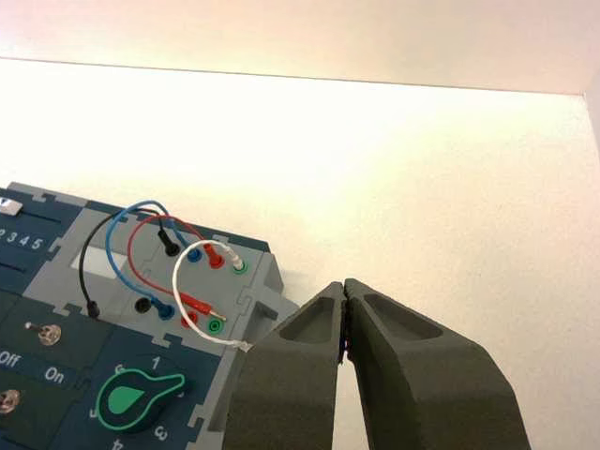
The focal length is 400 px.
is the spot at column 333, row 331 behind the top slider at column 10, row 207 depth-wise
(yes/no)
Answer: No
Of the spot at column 579, row 294 and the spot at column 444, row 209, which has the smaller depth?
Answer: The spot at column 579, row 294
What depth does the camera see the spot at column 518, row 311 at?
Answer: About 40.3 centimeters
